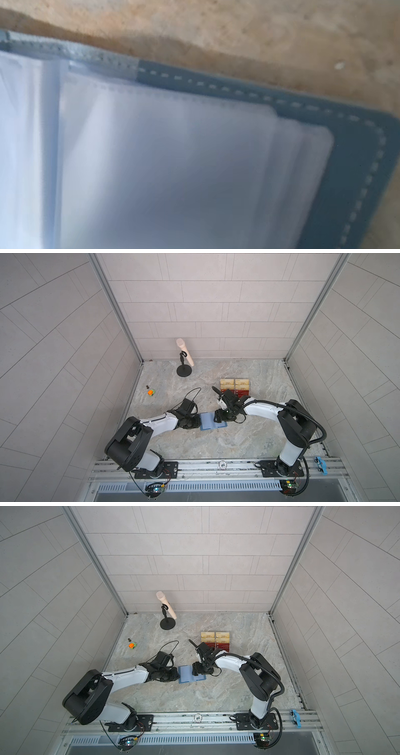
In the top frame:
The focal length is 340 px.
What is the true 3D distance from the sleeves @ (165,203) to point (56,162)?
roughly 1.5 inches
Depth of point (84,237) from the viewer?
Maybe 3.8 inches.
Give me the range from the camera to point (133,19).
About 3.6 inches.
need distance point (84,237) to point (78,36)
Estimated: 2.2 inches.
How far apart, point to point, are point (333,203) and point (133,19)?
They're about 2.6 inches apart.
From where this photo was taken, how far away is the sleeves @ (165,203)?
I'd estimate 3.6 inches.
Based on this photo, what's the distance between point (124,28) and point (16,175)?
approx 2.3 inches
